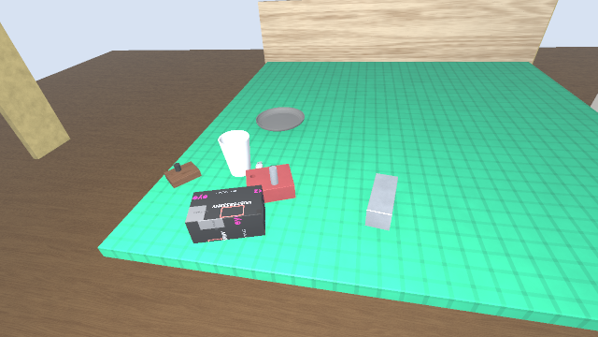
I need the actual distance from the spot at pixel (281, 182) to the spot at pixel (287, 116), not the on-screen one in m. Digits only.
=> 0.37
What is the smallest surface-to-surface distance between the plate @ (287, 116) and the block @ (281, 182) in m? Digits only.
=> 0.20
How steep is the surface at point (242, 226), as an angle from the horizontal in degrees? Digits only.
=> 90
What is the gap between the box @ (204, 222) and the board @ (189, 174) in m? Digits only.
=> 0.12
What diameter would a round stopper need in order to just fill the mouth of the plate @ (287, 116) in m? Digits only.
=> 0.15
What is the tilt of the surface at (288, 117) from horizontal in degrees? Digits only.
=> 1
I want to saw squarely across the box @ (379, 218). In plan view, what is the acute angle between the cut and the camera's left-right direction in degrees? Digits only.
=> 23
